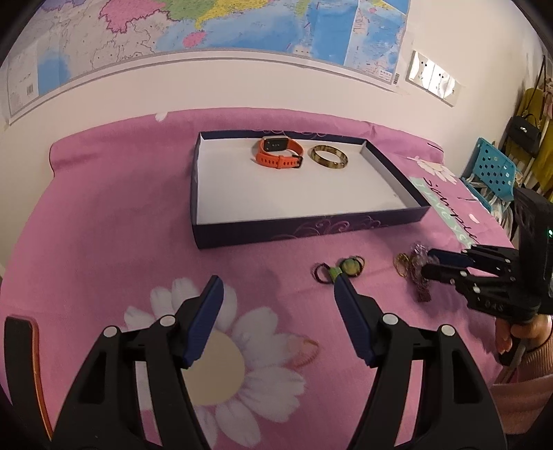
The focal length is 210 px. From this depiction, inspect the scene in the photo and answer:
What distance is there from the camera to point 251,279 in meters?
0.17

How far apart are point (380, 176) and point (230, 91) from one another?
0.989 feet

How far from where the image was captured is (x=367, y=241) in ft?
0.72

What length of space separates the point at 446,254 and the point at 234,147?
1.042 ft

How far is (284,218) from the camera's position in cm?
18.0

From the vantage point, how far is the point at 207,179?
9.60 inches

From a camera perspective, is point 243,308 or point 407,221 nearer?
point 243,308

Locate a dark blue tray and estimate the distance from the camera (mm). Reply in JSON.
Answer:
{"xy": [311, 228], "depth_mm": 199}

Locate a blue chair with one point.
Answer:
(494, 173)

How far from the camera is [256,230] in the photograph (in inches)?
7.12

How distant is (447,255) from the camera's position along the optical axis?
18.1 centimetres

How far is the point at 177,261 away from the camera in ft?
0.55

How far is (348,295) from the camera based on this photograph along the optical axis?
95 mm

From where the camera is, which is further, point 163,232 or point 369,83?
point 369,83

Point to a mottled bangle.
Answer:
(328, 157)

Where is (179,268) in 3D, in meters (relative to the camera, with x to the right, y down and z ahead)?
(-0.083, 0.038, 0.163)

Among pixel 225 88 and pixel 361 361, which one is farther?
pixel 225 88

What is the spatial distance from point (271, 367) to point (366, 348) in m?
0.09

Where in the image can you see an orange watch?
[279,156]

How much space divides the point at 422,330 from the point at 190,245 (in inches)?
7.23

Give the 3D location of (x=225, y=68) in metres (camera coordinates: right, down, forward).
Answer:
(-0.089, -0.262, 0.281)
